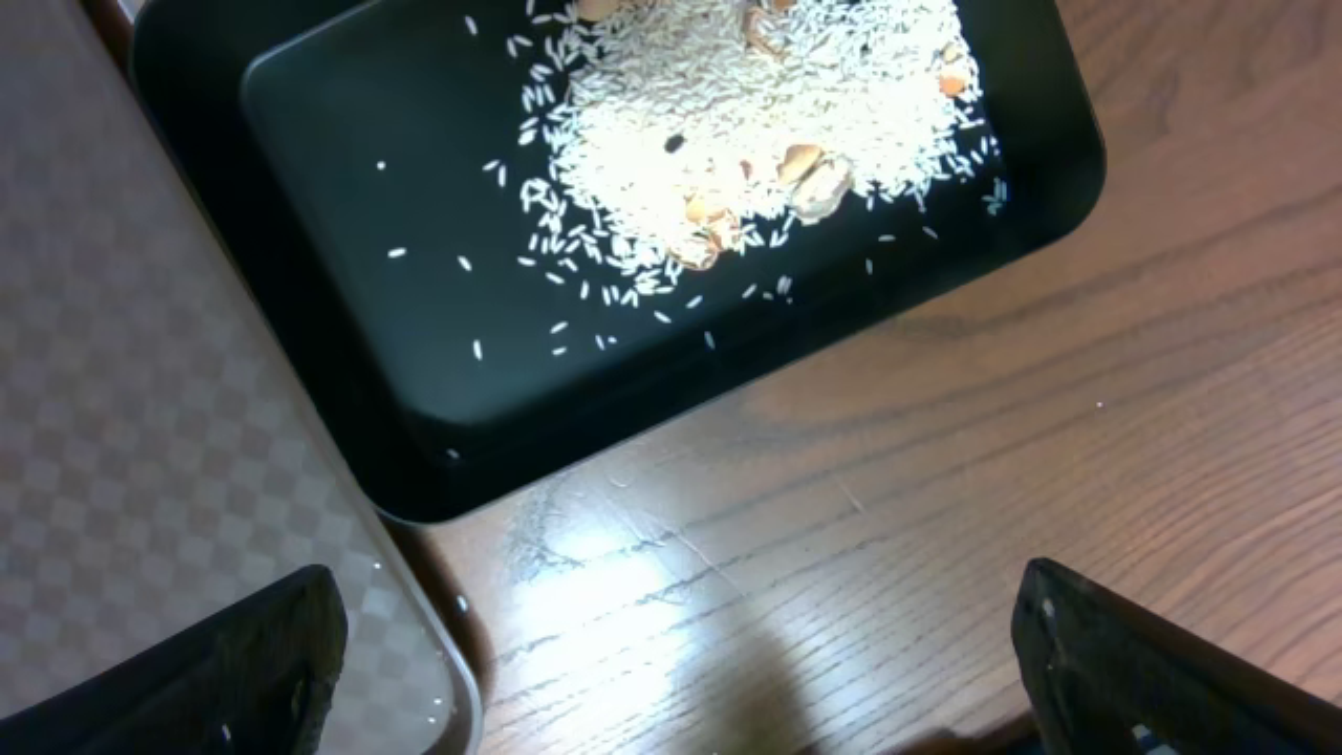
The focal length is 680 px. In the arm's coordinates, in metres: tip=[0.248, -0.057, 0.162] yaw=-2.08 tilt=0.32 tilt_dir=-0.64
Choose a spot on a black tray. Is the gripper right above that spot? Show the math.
Black tray: at (380, 324)
Going straight down, the gripper lands at: (648, 425)
Gap right in the image: about -0.102 m
Gap up in the image: about 0.035 m
Image right, in the arm's axes = (cos(yaw), sin(yaw)) = (cos(-2.08), sin(-2.08)) = (-0.487, -0.873)
Image up, in the arm's axes = (-sin(yaw), cos(yaw)) = (0.873, -0.487)
Move = gap right * image right + gap up * image up = -0.102 * (-0.487, -0.873) + 0.035 * (0.873, -0.487) = (0.080, 0.072) m
Target = tip + move = (0.248, -0.057) + (0.080, 0.072) = (0.328, 0.015) m
Length of the move = sqrt(0.080^2 + 0.072^2) = 0.108 m
Lined up (within 0.02 m)? 0.108 >= 0.02, so no
